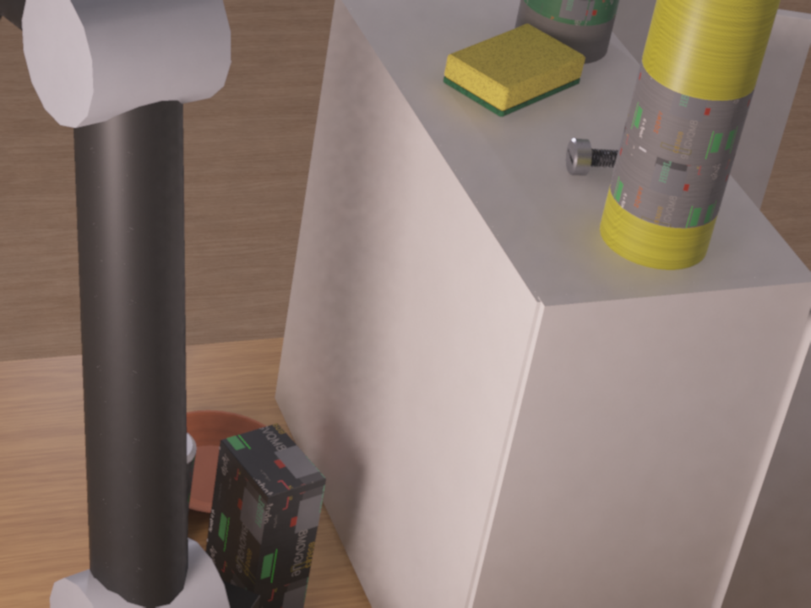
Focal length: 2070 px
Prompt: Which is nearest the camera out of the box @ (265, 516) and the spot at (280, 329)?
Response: It's the box @ (265, 516).

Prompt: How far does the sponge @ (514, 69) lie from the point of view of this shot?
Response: The depth is 1.79 m.

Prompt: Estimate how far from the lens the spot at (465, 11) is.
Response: Somewhere near 1.92 m.

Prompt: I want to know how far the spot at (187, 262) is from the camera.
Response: Somewhere near 3.71 m.

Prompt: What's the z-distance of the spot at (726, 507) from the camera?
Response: I'd estimate 1.78 m.

